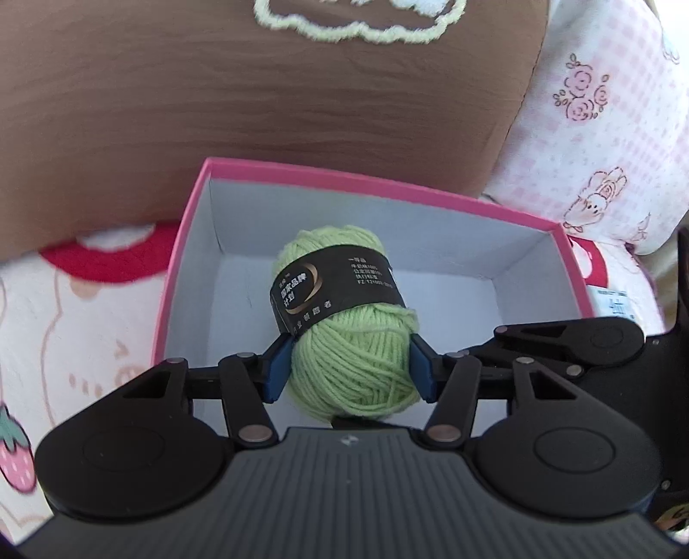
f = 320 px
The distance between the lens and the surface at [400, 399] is 5.1 inches.
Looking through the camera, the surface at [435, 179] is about 11.0 inches away.
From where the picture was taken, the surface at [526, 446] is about 2.0 inches away.
